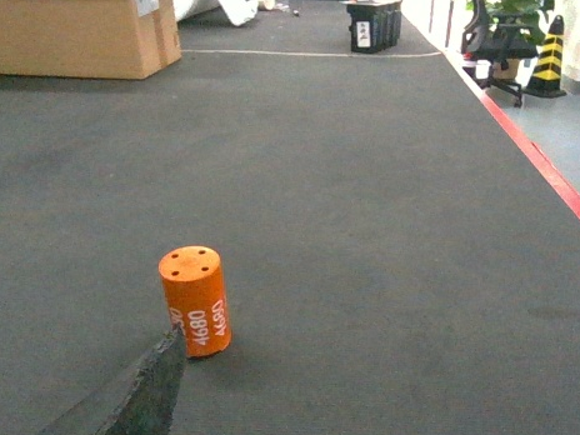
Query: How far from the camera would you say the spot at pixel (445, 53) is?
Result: About 1476 mm.
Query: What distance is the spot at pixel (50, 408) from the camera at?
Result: About 360 mm.
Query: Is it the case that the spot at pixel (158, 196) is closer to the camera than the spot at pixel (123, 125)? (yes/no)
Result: Yes.
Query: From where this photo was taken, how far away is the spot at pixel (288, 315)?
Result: About 442 mm.
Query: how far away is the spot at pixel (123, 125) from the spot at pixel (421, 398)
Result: About 745 mm.
